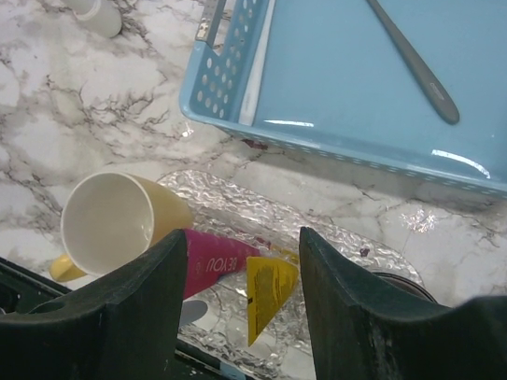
### Quick one: is the yellow tube seen at (268, 291) leftward of the tool tip? Return a boolean.
False

### remaining TCP advance to the blue basket seen at (235, 105) (cm)?
22.1cm.

### Estimate the distance from the fingertips to the pink tube seen at (222, 260). [cm]
11.1cm.

### How far would my fingertips travel in a straight line to get to the grey toothbrush seen at (405, 45) (cm)?
27.4cm.

### Relative to where the hand is now, is the blue basket seen at (235, 105) left or right?
Left.

### What's the forward offset of the yellow tube seen at (268, 291) from the fingertips along the tool axis (cm)?
1.3cm.

